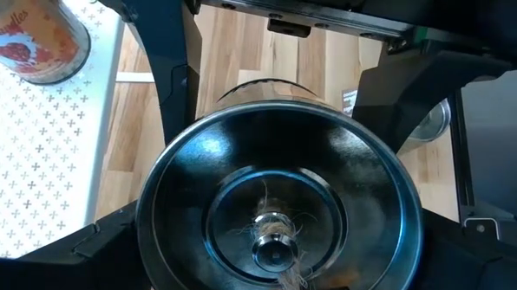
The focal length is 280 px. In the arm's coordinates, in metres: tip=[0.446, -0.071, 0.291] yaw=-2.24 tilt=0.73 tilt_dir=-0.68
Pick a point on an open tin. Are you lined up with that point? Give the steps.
Open tin: pixel (278, 215)
Where the gripper would land if lowered vertically: (267, 206)
Error right in the picture ≈ -0.001 m
Error up in the picture ≈ -0.010 m
Picture right, in the arm's axes = (cos(yaw), sin(yaw)) = (cos(-2.24), sin(-2.24)) = (-0.620, -0.784)
Picture up, in the arm's axes = (-sin(yaw), cos(yaw)) = (0.784, -0.620)
Move = error right × picture right + error up × picture up = -0.001 × (-0.620, -0.784) + (-0.010) × (0.784, -0.620) = (-0.007, 0.007) m
Target = tip + move = (0.446, -0.071) + (-0.007, 0.007) = (0.439, -0.064) m
Distance to move = √((-0.007)² + 0.007²) = 0.010 m
Lined up (within 0.02 m)? 0.010 < 0.02, so yes
